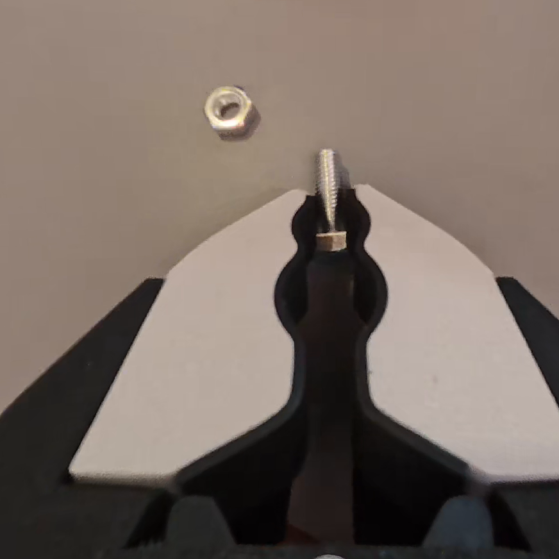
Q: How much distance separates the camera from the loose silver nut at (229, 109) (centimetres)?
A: Looks like 16cm.
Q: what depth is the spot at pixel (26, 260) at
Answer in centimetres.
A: About 16cm.
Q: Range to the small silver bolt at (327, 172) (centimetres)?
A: The small silver bolt at (327, 172) sits about 14cm away.
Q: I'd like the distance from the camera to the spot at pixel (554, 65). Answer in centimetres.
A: The spot at pixel (554, 65) sits about 14cm away.
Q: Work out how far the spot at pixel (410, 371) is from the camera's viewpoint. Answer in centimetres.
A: That's 8cm.
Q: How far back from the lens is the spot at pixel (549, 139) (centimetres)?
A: Looks like 14cm.
